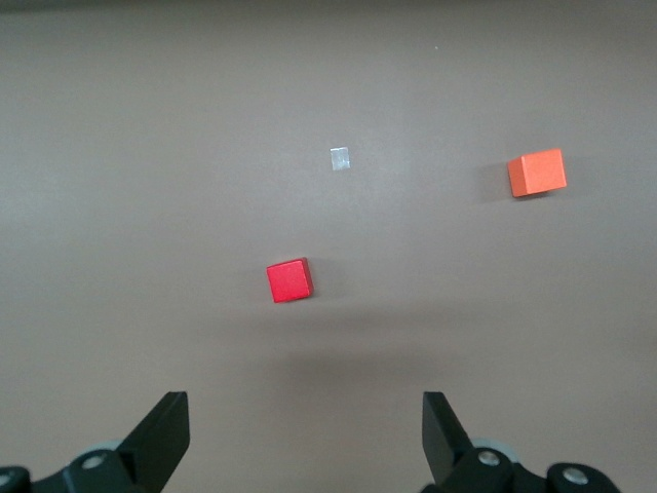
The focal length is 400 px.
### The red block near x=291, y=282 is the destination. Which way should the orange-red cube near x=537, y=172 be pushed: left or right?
left

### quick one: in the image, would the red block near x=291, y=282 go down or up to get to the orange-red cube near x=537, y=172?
up

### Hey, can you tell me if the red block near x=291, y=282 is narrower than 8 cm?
yep

